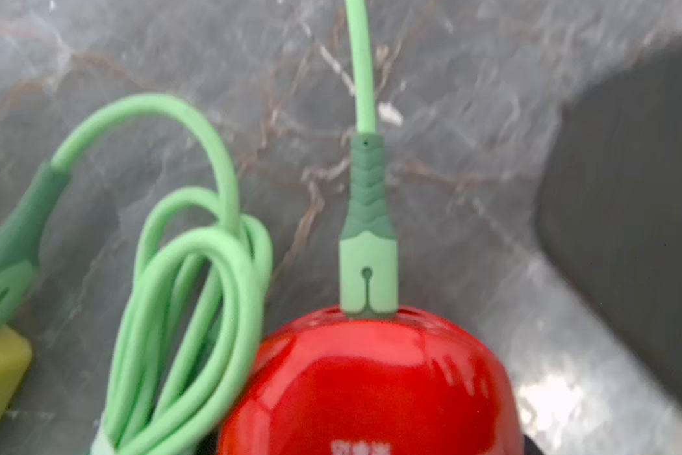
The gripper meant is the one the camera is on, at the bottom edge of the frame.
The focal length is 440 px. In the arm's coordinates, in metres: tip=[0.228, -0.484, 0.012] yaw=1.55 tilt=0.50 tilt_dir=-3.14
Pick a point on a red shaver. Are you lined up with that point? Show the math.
Red shaver: pixel (369, 418)
Going straight down, the gripper lands at: (369, 450)
Gap right in the picture ≈ 0.001 m
Gap up in the picture ≈ 0.018 m
Picture right, in the arm's axes = (cos(yaw), sin(yaw)) = (cos(1.55), sin(1.55)) = (0.021, 1.000)
Picture up, in the arm's axes = (-sin(yaw), cos(yaw)) = (-1.000, 0.021)
Move = gap right × picture right + gap up × picture up = 0.001 × (0.021, 1.000) + 0.018 × (-1.000, 0.021) = (-0.018, 0.001) m
Goal = tip + move = (0.228, -0.484) + (-0.018, 0.001) = (0.210, -0.483) m
Length of the move = √((-0.018)² + 0.001²) = 0.018 m
Lined up (within 0.02 m)? 0.018 < 0.02, so yes
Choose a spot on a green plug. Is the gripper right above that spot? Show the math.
Green plug: pixel (369, 255)
Going straight down, the gripper lands at: (369, 450)
Gap right in the picture ≈ 0.000 m
Gap up in the picture ≈ 0.041 m
Picture right, in the arm's axes = (cos(yaw), sin(yaw)) = (cos(1.55), sin(1.55)) = (0.021, 1.000)
Picture up, in the arm's axes = (-sin(yaw), cos(yaw)) = (-1.000, 0.021)
Move = gap right × picture right + gap up × picture up = 0.000 × (0.021, 1.000) + 0.041 × (-1.000, 0.021) = (-0.041, 0.001) m
Goal = tip + move = (0.228, -0.484) + (-0.041, 0.001) = (0.187, -0.483) m
Length of the move = √((-0.041)² + 0.001²) = 0.041 m
Lined up (within 0.02 m)? 0.041 ≥ 0.02, so no
